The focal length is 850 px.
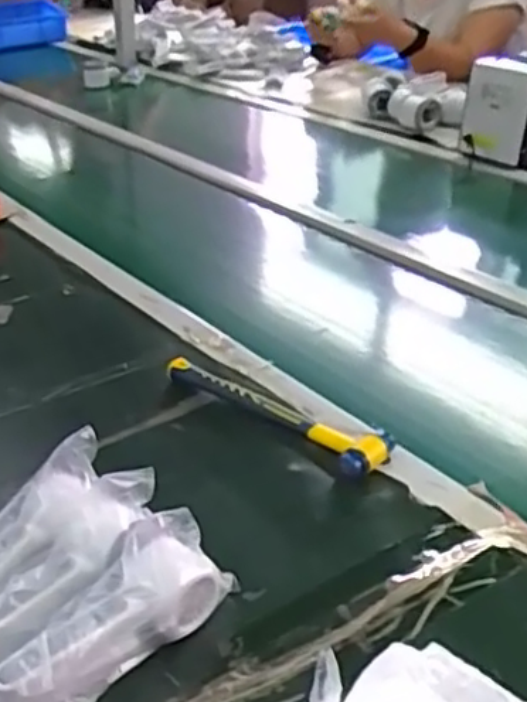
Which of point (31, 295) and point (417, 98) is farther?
point (417, 98)

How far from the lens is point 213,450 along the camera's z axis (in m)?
0.770

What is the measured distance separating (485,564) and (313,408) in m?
0.255

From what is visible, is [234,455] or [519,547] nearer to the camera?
[519,547]

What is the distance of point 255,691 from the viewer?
536mm

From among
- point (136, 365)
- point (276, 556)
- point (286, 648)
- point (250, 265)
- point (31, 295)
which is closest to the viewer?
point (286, 648)

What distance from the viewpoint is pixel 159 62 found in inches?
84.87

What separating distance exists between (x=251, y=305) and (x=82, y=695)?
3.738ft

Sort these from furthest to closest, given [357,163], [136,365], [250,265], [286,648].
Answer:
[357,163], [250,265], [136,365], [286,648]

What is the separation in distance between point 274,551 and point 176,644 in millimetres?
124

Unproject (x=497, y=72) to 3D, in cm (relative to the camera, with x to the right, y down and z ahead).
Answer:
(34.7, -41.8, 140.0)

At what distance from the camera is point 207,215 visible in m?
1.489

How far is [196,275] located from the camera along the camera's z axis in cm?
155.3

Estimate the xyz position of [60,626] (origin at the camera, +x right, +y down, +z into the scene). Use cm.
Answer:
(-13.0, 17.7, 52.4)

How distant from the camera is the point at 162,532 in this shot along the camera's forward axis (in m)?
0.576

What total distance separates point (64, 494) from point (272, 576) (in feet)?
0.550

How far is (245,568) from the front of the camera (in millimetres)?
646

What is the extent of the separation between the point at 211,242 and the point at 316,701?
1124 millimetres

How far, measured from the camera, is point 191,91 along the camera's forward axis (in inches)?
80.28

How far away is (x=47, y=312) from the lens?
1.008 m

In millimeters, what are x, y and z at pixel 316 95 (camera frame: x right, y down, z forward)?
(110, -569, 2003)

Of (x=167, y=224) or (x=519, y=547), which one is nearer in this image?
(x=519, y=547)

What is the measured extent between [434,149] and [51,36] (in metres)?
1.411
